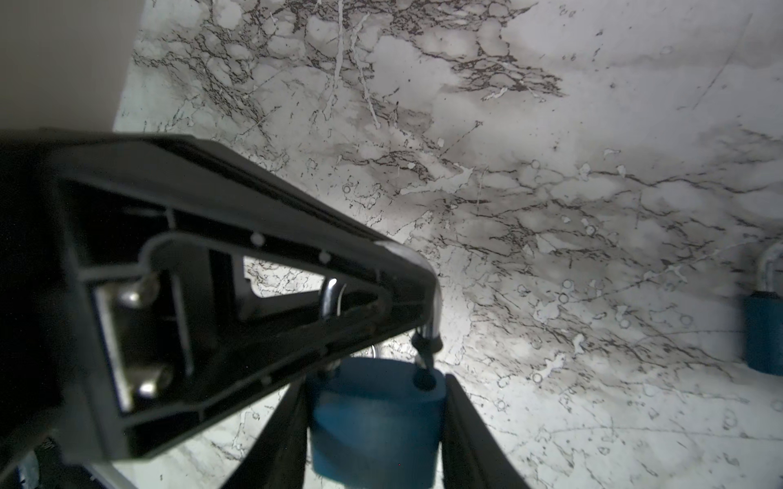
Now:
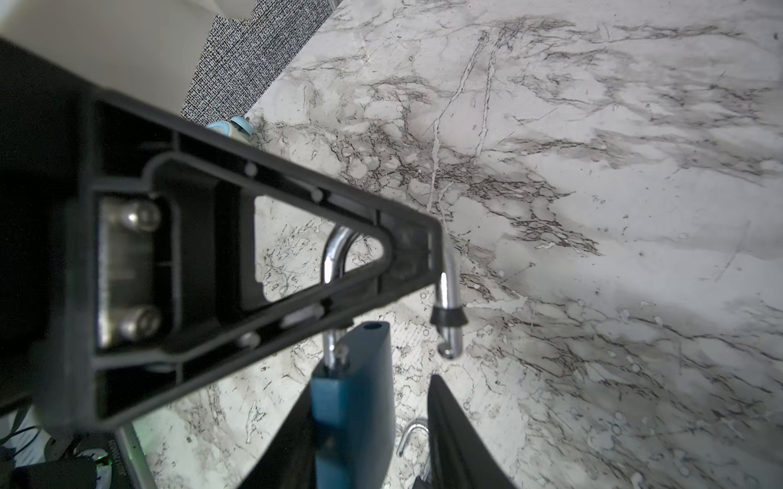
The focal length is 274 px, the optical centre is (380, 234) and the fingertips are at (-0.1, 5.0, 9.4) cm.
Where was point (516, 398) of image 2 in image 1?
[461, 287]
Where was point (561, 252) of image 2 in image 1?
[515, 100]
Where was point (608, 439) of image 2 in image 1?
[554, 309]
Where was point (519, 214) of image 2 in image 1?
[462, 52]
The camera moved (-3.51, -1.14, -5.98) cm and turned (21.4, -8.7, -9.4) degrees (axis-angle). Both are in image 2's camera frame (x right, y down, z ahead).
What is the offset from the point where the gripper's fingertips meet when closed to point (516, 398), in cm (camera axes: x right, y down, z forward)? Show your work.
In image 1: (461, 287)
Lens distortion: small, but non-square pixels can throw off triangulation
Depth by eye ~ 20.0 cm
Right of the camera ~ 10.0 cm
Down from the camera ~ 11.2 cm
Offset = (right, down, depth) - fingertips = (10.0, 11.2, 20.0) - (-0.1, 5.0, 9.4) = (10.1, 6.2, 10.6) cm
If I closed now, would that point be between the fingertips? no
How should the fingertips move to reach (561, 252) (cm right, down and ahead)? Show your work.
In image 1: (515, 100)
Lens distortion: small, but non-square pixels can throw off triangulation
Depth by eye ~ 23.0 cm
Right of the camera ~ 15.3 cm
Down from the camera ~ 1.4 cm
Offset = (right, down, depth) - fingertips = (15.3, 1.4, 23.0) - (-0.1, 5.0, 9.4) = (15.4, -3.6, 13.6) cm
If I closed now, would that point be between the fingertips? no
